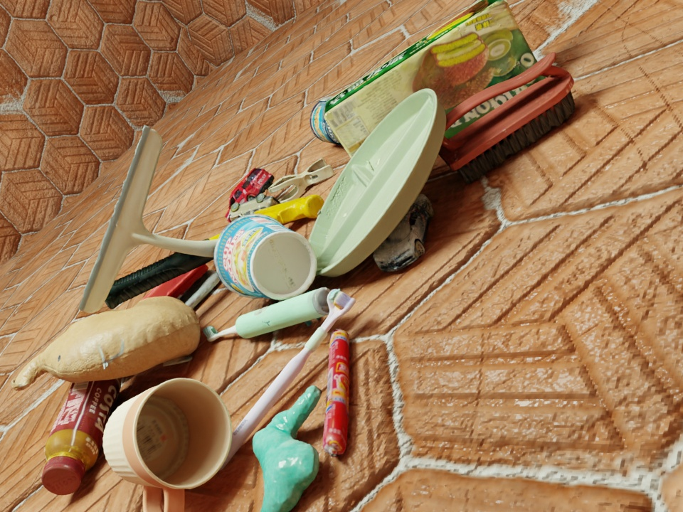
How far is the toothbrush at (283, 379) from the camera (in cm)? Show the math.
Edge pixels: (352, 297), (224, 462)
Physical span parallel to the image plane ≈ 18.2 cm
Span in the image = √((352 − 224)² + (462 − 297)²) = 209 px
Focal length ≈ 650 px
Distance from the camera = focal length × physical span ÷ span in the image = 650 × 18.2 ÷ 209 = 56.6 cm
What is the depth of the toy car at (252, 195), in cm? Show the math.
Edge pixels: (227, 220), (277, 201)
Physical span parallel to the image plane ≈ 8.5 cm
Span in the image = √((277 − 227)² + (220 − 201)²) = 53 px
Distance from the camera = focal length × physical span ÷ span in the image = 650 × 8.5 ÷ 53 = 104.2 cm
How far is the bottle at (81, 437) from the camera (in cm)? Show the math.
Edge pixels: (95, 381), (58, 495)
Physical span parallel to the image plane ≈ 13.6 cm
Span in the image = √((95 − 58)² + (495 − 381)²) = 120 px
Distance from the camera = focal length × physical span ÷ span in the image = 650 × 13.6 ÷ 120 = 73.7 cm
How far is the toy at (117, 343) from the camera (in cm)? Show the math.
Edge pixels: (11, 383), (200, 327)
Physical span parallel to the image plane ≈ 22.9 cm
Span in the image = √((200 − 11)² + (383 − 327)²) = 197 px
Distance from the camera = focal length × physical span ÷ span in the image = 650 × 22.9 ÷ 197 = 75.6 cm
